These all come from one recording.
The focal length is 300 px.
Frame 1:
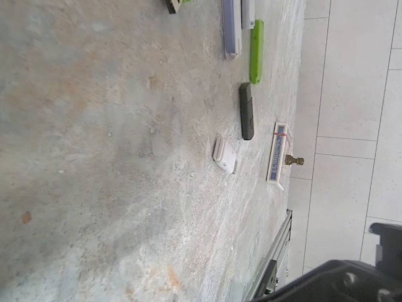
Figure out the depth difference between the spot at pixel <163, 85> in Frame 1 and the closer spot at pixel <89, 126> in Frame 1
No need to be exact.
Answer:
4 cm
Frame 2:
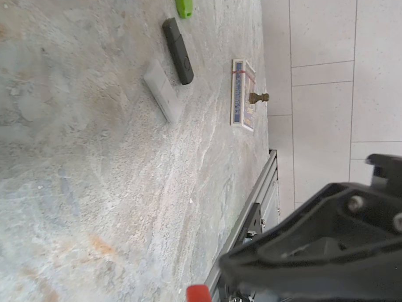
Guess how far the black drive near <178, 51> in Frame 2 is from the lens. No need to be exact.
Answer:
25 cm
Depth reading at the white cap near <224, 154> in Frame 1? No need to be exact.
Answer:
24 cm
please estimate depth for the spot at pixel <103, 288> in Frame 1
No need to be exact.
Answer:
13 cm
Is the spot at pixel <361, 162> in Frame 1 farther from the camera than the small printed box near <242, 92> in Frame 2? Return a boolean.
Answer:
true
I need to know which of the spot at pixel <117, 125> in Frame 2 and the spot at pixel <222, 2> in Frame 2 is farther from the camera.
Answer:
the spot at pixel <222, 2> in Frame 2
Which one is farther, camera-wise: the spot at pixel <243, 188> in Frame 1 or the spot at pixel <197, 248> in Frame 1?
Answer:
the spot at pixel <243, 188> in Frame 1
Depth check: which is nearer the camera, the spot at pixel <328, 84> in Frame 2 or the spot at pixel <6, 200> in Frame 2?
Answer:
the spot at pixel <6, 200> in Frame 2
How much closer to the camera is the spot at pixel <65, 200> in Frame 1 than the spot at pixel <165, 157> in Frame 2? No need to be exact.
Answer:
14 cm
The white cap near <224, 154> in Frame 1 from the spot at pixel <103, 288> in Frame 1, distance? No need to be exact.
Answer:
13 cm
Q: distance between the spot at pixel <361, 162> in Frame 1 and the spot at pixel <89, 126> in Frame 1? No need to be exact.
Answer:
64 cm
